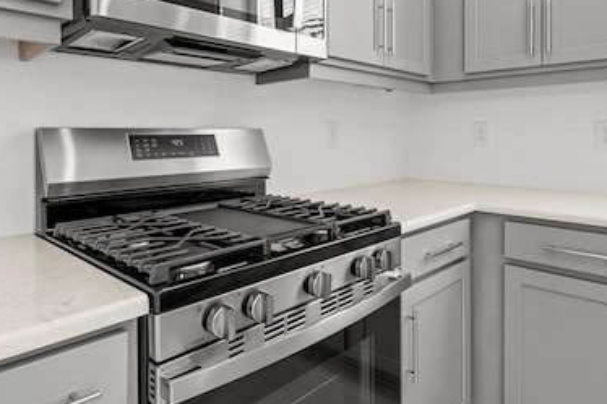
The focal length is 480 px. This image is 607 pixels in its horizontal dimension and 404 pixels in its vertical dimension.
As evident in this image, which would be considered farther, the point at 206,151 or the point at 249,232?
the point at 206,151

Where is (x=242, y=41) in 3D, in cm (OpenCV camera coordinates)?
(-17, -46, 132)

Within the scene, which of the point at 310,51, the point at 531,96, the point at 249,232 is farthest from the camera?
the point at 531,96

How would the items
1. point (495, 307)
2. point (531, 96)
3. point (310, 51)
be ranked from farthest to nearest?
point (531, 96)
point (495, 307)
point (310, 51)

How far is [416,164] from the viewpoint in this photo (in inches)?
108

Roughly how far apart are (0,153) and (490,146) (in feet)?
7.00

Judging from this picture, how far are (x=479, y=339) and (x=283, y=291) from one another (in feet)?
3.91

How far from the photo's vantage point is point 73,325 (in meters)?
0.77

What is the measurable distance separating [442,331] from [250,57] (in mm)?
1185

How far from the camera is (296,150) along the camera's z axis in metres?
2.04

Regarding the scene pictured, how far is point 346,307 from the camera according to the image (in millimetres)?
1288

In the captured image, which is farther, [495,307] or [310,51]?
[495,307]

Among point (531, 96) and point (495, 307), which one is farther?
point (531, 96)

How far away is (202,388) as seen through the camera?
36.3 inches

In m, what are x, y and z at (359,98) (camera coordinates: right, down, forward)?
(0.28, -0.52, 2.36)

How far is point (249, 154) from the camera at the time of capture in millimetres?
1780

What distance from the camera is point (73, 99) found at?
137 centimetres

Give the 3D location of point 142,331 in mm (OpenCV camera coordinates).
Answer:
(-290, 227, 888)

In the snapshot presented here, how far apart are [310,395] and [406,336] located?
0.51 m

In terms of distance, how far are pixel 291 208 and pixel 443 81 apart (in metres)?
1.20

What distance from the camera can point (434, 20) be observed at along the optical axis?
7.42ft

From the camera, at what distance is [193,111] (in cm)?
167

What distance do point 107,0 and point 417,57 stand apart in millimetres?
1511
